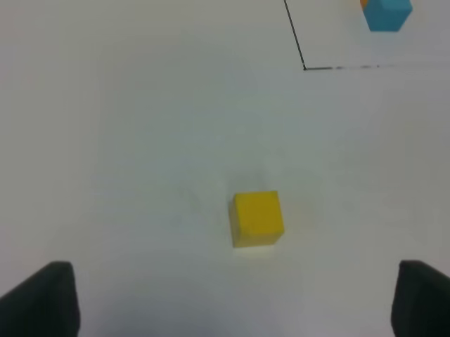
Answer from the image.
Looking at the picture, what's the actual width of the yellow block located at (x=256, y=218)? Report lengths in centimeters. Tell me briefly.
Just about 4.9 centimetres.

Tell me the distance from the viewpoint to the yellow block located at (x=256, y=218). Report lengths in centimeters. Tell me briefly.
Looks like 36.7 centimetres.

